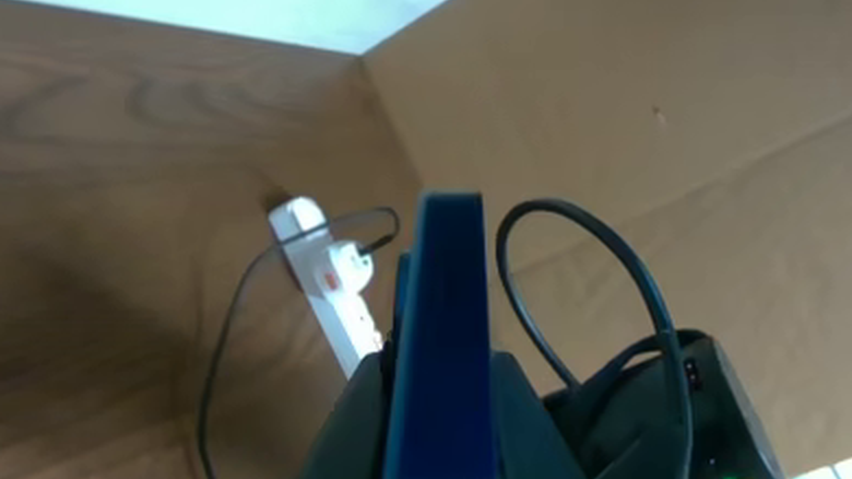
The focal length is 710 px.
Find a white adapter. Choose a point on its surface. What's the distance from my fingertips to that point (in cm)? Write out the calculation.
Where the fingertips would meet: pixel (437, 392), depth ≈ 9.5 cm
White adapter: pixel (330, 267), depth ≈ 66.3 cm
Ahead = object depth − fingertip depth = 66.3 − 9.5 = 56.8 cm
Right of the fingertips ≈ -10.5 cm
Down from the fingertips ≈ 8.4 cm
Distance = √(ahead² + right² + down²) = √(56.8² + (-10.5)² + 8.4²) = 58.4 cm
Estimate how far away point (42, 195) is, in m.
0.472
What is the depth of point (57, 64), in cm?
54.3
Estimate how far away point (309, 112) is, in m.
0.888
